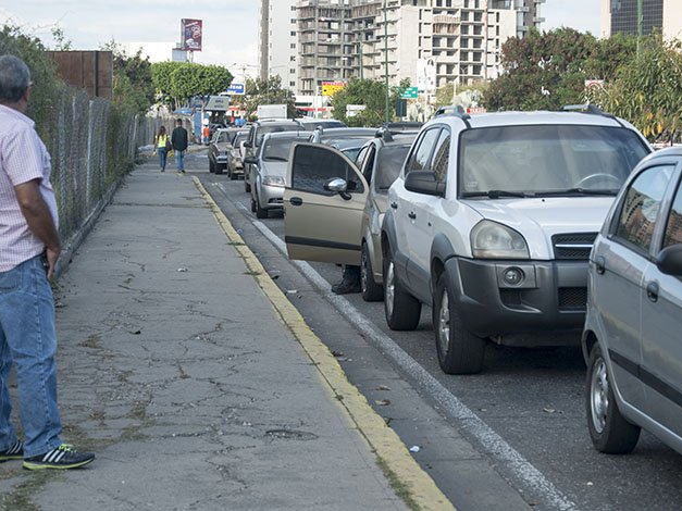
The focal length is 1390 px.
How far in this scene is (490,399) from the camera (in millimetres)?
8751

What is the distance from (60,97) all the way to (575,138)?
8316 millimetres

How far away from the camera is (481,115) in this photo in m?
10.7

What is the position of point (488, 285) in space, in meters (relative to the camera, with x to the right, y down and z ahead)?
(0.94, 0.19, 8.81)

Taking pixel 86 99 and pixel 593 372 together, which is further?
pixel 86 99

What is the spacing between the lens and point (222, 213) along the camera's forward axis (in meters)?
26.7

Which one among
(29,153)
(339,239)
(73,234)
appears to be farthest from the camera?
(73,234)

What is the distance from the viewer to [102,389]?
8.35 m

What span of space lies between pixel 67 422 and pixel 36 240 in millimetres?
1605

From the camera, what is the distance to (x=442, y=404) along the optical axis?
8600mm

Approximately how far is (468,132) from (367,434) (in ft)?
12.1

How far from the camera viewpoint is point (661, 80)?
40.9 metres

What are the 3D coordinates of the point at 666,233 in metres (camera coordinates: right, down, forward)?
(1.47, -0.10, 6.26)

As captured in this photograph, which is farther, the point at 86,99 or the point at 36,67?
the point at 86,99

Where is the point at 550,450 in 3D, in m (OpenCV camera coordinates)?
(1.11, 1.04, 7.36)

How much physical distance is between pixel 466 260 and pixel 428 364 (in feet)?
4.35

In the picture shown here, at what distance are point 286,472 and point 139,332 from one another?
4646 millimetres

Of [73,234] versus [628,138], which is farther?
[73,234]

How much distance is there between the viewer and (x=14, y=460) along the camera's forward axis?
6416 mm

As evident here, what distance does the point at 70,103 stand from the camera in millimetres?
18374

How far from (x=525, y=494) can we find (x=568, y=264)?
8.56 ft

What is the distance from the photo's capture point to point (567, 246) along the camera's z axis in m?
8.83

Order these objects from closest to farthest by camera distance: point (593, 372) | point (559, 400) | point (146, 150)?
point (593, 372) → point (559, 400) → point (146, 150)
